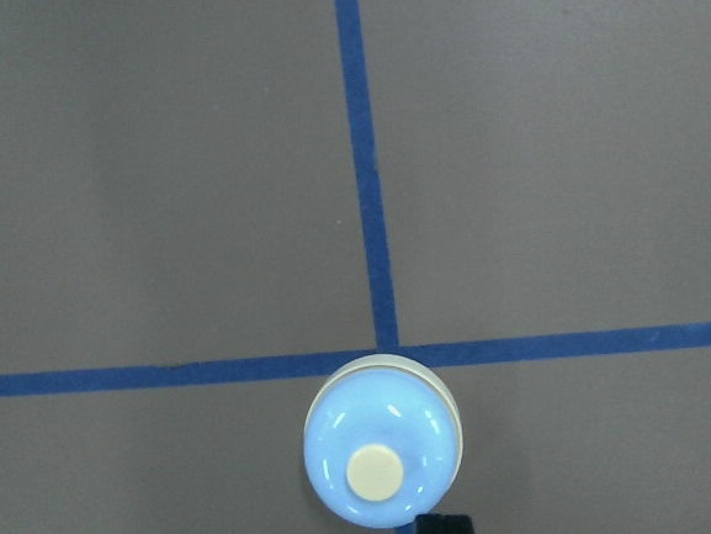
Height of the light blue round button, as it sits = 42 mm
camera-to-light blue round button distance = 203 mm
